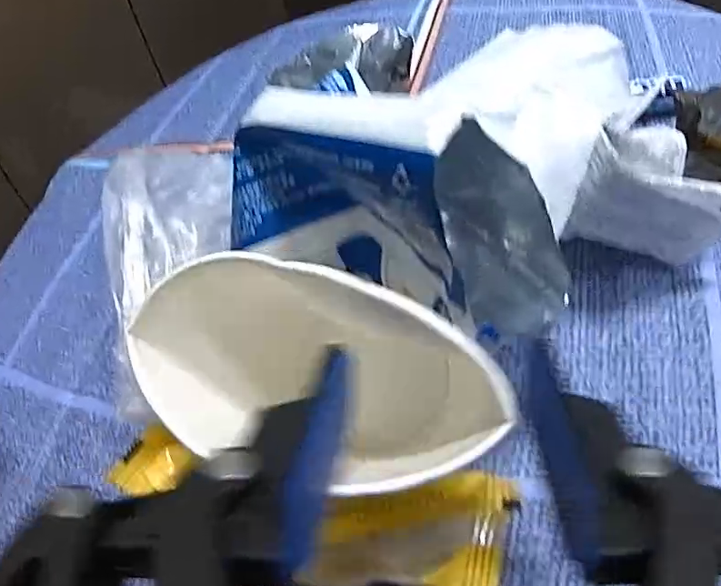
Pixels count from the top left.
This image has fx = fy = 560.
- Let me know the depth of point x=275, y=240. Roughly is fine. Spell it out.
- One hundred sixty millimetres
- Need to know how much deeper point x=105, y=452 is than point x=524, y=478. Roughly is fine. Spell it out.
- Forty-one millimetres
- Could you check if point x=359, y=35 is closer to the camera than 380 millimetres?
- Yep
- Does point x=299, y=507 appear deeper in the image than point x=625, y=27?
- Nope
